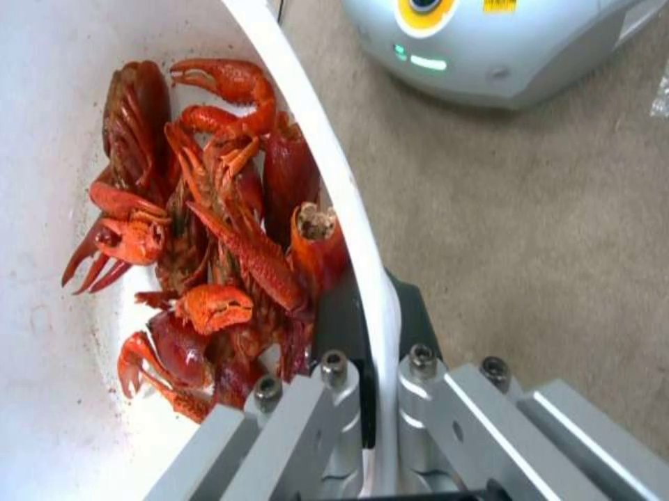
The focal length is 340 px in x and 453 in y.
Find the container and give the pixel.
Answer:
(328,174)

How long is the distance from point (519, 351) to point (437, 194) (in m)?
0.280

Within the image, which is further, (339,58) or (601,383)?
(339,58)

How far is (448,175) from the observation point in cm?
71.3

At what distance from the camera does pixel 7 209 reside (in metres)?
0.174

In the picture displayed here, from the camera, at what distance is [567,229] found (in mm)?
615

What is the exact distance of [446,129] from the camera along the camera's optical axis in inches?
28.05

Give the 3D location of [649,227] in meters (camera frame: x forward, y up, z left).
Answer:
(0.562, 0.031, -0.522)

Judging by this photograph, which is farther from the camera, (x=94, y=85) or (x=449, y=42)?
(x=449, y=42)

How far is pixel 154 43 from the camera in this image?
165 mm

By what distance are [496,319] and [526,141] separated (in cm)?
26.4

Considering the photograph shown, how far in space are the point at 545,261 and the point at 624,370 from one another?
0.179m

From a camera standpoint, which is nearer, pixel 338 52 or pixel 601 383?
pixel 601 383

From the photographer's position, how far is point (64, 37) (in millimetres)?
159

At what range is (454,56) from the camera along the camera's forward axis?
19.42 inches

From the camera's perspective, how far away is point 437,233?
725 millimetres

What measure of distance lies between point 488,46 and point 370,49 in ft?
0.701

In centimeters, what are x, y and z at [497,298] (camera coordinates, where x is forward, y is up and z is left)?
(66.9, -6.8, -32.1)
